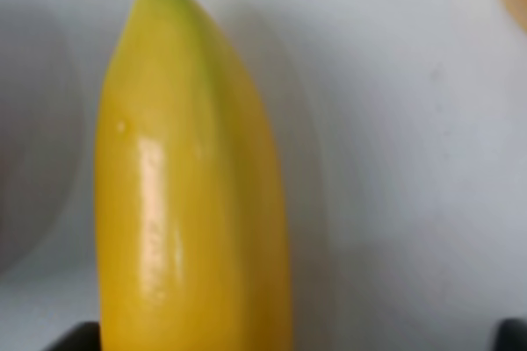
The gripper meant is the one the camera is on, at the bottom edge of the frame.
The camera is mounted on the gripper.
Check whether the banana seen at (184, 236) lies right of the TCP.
No.
